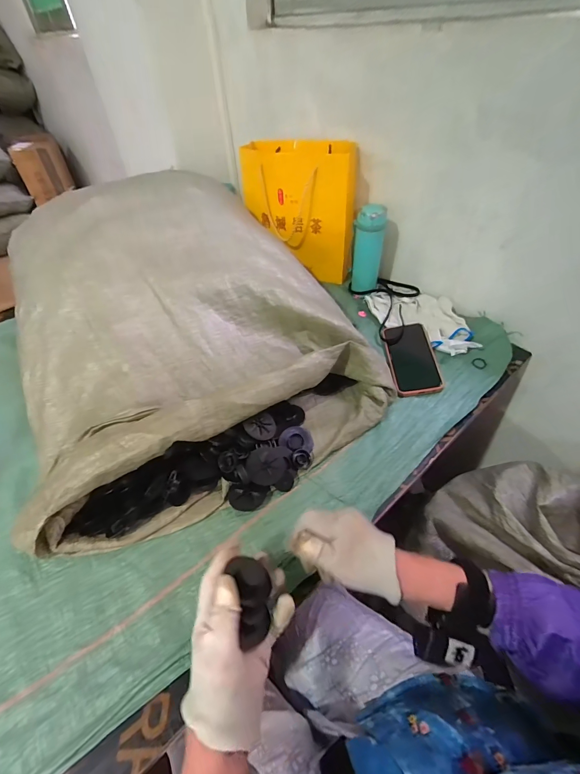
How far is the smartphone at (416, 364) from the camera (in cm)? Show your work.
Opposite edges: (401, 325), (423, 395)
True size across the view ≈ 13.2 cm
Size in the image = √((423 − 401)² + (395 − 325)²) = 73 px
Focal length ≈ 340 px
Distance from the camera = focal length × true size / size in the image = 340 × 13.2 / 73 = 61.5 cm
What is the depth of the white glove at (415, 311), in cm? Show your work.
Opposite edges: (368, 294), (482, 346)
True size across the view ≈ 25.1 cm
Size in the image = √((482 − 368)² + (346 − 294)²) = 125 px
Distance from the camera = focal length × true size / size in the image = 340 × 25.1 / 125 = 68.3 cm
